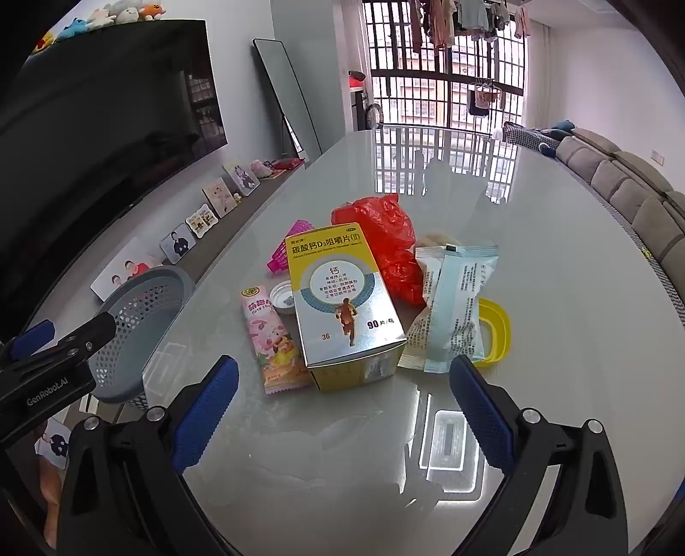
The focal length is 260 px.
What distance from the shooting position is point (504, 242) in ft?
1.07

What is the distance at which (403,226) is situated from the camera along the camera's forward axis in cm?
26.0

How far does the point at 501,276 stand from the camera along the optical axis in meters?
0.28

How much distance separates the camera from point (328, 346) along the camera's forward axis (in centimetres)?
15.6

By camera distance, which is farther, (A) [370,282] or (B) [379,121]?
(B) [379,121]

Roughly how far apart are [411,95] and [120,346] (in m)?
4.15

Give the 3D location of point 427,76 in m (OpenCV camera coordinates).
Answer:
(1.182, -3.032, 2.649)

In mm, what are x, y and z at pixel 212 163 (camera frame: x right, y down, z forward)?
(-736, -718, 1222)

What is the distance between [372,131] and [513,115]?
3.57 metres

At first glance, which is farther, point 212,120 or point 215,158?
point 215,158

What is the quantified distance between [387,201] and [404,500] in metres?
0.27

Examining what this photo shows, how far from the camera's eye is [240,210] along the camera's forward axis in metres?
1.28

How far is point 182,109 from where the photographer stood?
820 millimetres

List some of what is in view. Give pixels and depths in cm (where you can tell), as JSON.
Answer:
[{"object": "yellow ring", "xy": [496, 329]}, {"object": "white lid", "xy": [284, 297], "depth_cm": 27.9}, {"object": "barred window", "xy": [445, 64]}, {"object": "pink snack wrapper", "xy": [274, 342], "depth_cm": 22.0}, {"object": "pink shuttlecock", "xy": [279, 258], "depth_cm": 29.9}, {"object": "grey perforated bin", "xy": [141, 324], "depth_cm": 42.5}]

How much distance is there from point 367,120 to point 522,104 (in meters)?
2.46

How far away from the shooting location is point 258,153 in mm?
1634

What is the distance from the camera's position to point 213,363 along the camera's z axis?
22.8 centimetres

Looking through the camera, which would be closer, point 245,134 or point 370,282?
point 370,282
